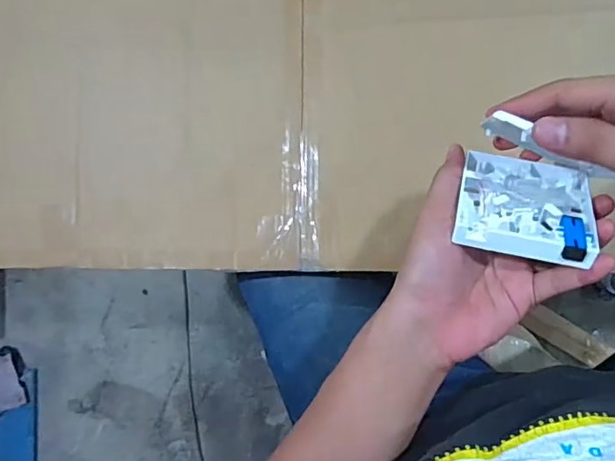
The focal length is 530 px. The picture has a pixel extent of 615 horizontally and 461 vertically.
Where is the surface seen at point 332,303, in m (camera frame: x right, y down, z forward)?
(0.030, 0.080, 0.576)

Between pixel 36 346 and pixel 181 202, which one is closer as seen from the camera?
pixel 181 202

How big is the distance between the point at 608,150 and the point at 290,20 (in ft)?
1.37

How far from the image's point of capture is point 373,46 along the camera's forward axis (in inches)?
23.19

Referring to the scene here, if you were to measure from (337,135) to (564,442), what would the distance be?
387 millimetres

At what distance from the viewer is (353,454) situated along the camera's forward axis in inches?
12.86

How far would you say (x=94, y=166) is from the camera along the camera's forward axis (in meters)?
0.66

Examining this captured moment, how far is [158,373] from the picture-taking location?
142.2 cm

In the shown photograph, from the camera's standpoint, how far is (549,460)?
0.906ft

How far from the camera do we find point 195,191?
629 millimetres

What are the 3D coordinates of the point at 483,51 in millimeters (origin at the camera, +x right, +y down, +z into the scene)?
(212, -214, 612)

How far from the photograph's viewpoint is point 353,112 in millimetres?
589

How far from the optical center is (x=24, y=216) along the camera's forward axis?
0.67 meters

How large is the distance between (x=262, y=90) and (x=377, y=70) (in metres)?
0.13

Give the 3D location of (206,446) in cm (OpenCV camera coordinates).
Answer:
(-24.6, 54.6, 137.5)

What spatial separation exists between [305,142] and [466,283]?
30.2 centimetres

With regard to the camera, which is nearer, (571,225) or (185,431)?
(571,225)

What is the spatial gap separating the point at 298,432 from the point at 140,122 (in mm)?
443

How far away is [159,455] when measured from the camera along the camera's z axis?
1.40 metres

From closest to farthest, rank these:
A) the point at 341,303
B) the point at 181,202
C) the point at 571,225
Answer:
the point at 571,225, the point at 341,303, the point at 181,202

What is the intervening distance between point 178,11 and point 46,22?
0.17 metres

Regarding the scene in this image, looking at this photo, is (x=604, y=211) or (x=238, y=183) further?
(x=238, y=183)

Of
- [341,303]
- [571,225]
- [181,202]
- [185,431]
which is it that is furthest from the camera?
[185,431]
